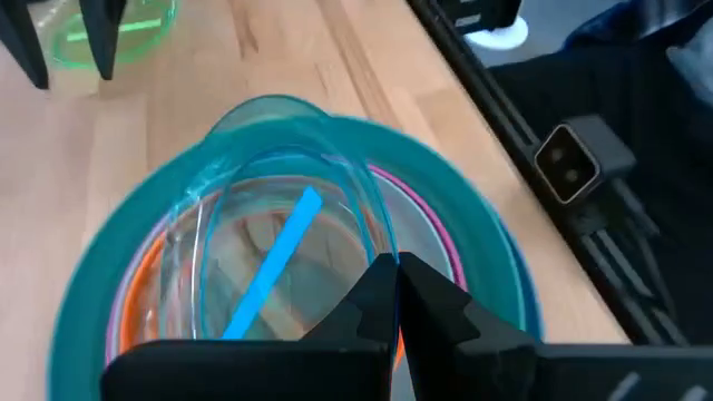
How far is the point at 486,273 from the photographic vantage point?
0.21 m

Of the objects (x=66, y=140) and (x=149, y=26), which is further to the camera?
(x=149, y=26)

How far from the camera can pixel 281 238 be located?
0.786 feet

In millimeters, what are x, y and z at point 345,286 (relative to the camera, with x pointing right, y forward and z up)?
(-9, 226, -52)

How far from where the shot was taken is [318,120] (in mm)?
258

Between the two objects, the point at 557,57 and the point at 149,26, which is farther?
the point at 557,57

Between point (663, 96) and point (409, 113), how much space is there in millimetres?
401

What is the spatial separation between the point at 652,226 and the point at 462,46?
0.23 meters

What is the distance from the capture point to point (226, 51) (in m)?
0.37

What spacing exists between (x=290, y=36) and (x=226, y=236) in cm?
24.3

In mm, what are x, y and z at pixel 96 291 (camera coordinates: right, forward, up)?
(-152, 207, -51)

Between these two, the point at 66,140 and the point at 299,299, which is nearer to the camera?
the point at 299,299

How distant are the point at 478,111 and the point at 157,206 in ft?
0.87

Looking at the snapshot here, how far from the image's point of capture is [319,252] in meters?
0.24

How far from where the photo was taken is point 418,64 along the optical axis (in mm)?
350

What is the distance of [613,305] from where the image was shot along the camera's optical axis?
0.23 meters

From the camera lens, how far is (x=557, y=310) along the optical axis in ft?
0.75

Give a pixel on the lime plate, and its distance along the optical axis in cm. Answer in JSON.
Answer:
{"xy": [138, 25], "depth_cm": 39.3}
